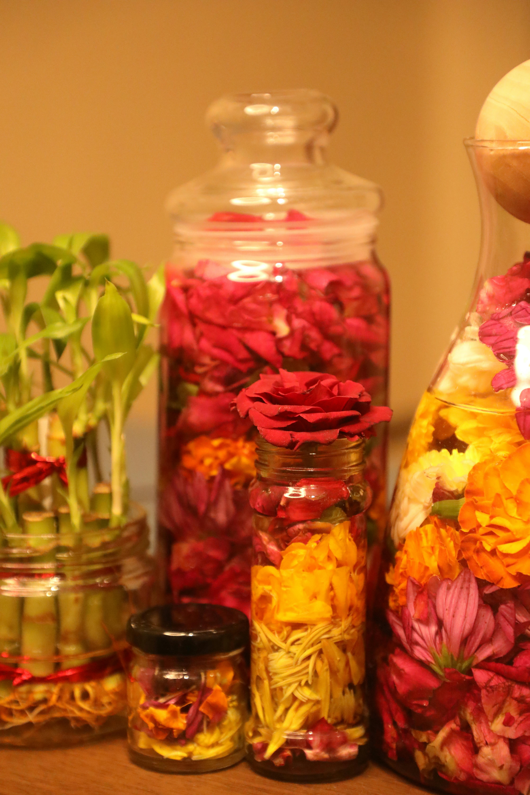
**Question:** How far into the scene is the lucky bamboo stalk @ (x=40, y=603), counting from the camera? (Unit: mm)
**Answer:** 531 mm

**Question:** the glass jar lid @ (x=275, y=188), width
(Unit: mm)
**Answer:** 88 mm

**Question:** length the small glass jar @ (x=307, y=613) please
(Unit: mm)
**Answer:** 126 mm

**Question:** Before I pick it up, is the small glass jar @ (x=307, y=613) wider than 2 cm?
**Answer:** yes

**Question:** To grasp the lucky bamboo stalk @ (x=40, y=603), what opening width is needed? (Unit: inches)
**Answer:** 0.5 in

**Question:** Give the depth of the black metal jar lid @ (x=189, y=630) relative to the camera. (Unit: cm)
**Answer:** 51.4 cm

